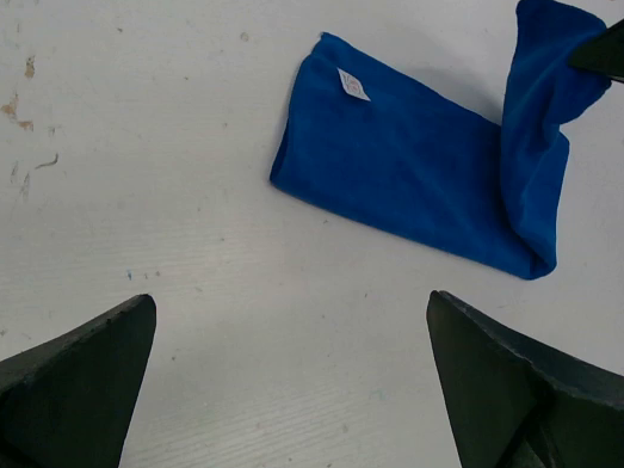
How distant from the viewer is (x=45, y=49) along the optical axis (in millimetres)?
316

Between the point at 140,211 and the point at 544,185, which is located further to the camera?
the point at 544,185

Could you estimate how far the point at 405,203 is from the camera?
42.1 cm

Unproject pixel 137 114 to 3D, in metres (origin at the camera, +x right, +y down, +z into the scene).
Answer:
(-0.127, -0.087, 0.336)

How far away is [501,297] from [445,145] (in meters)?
0.16

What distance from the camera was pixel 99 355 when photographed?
0.358ft

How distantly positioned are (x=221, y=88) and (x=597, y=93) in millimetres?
281

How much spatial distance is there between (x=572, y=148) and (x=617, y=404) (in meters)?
0.58

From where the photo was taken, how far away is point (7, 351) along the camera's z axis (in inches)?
10.95

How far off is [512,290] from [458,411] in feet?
1.28

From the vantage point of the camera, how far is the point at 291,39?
1.334ft

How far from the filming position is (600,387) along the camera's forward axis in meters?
0.07

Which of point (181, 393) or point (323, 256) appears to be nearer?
point (181, 393)

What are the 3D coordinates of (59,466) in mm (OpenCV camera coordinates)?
(-50, 46, 92)

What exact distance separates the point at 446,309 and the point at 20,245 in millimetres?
272

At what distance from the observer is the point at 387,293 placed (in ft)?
1.33

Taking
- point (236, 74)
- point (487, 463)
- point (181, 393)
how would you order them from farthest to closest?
point (236, 74)
point (181, 393)
point (487, 463)

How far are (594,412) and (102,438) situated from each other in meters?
0.10

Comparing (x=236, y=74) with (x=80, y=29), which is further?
(x=236, y=74)

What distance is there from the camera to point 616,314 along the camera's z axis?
0.54 m

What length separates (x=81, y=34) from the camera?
32.8 cm

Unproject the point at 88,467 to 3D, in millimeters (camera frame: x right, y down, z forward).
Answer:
(-50, 52, 105)

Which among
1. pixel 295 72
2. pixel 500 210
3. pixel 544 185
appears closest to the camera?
pixel 295 72
